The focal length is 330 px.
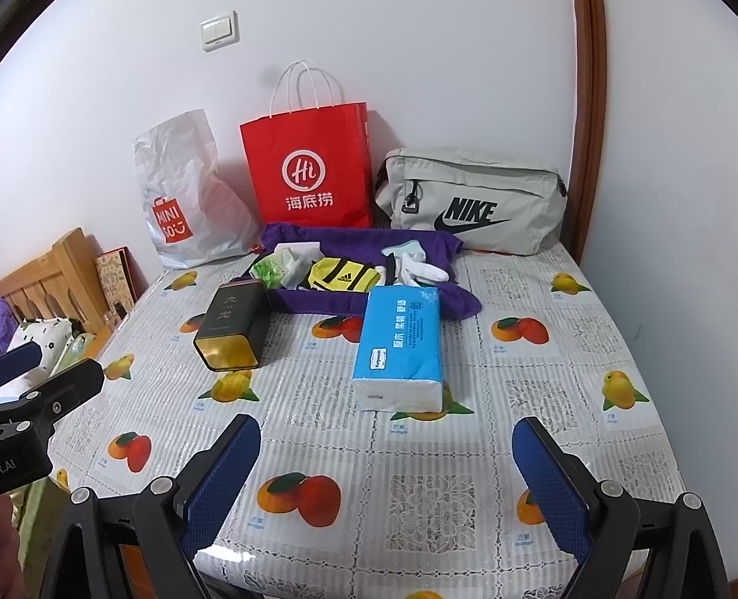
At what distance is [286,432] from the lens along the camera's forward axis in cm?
32.1

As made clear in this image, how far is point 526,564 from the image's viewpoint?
181 mm

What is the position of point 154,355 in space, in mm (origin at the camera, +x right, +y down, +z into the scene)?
(-352, 83, 441)

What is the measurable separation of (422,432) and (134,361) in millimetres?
469

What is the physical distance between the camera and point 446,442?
0.967 ft

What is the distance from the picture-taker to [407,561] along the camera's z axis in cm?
20.3

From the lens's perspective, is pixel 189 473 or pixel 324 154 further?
pixel 324 154

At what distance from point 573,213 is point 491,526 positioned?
0.734 metres

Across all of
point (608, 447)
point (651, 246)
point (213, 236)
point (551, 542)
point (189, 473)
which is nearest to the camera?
point (189, 473)

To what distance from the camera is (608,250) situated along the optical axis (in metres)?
0.580

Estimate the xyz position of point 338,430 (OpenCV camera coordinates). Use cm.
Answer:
(-3.3, 13.6, 31.8)

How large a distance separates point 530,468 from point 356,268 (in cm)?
44.9

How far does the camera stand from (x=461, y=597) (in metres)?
0.170

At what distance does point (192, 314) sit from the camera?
516 mm

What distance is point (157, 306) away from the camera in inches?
21.72

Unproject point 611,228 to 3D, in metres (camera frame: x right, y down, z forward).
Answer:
(0.529, -0.171, 0.561)

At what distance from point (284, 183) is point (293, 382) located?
1.331 ft

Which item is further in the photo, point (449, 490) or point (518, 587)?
point (449, 490)

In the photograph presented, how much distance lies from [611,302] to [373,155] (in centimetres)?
62.4

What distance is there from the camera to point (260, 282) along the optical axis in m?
0.454

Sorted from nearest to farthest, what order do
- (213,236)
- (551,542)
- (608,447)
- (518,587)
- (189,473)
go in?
1. (189,473)
2. (518,587)
3. (551,542)
4. (608,447)
5. (213,236)

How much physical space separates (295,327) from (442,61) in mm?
604

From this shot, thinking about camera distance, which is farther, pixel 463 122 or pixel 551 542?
pixel 463 122
